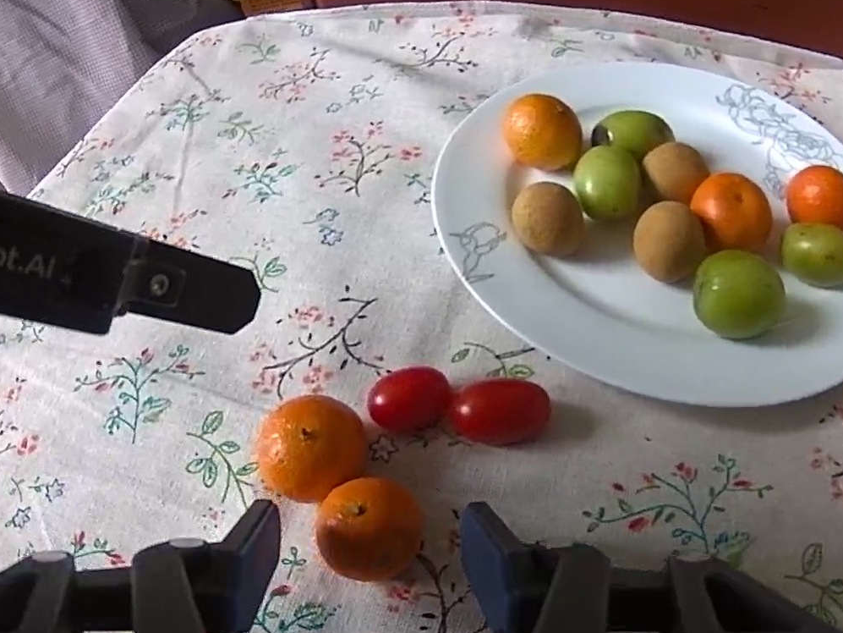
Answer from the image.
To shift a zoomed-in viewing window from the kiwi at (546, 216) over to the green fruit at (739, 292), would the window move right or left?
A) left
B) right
B
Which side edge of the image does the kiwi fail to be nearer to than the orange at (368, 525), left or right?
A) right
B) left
B
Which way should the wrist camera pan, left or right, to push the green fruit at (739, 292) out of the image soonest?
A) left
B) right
A
